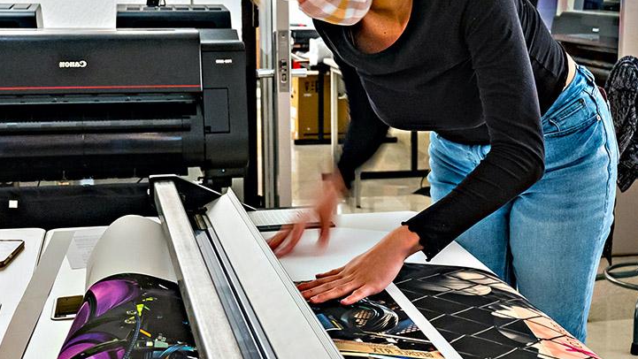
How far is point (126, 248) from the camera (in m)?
1.08
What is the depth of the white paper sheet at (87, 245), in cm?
126.5
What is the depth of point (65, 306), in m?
1.01
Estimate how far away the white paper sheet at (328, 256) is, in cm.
122.0
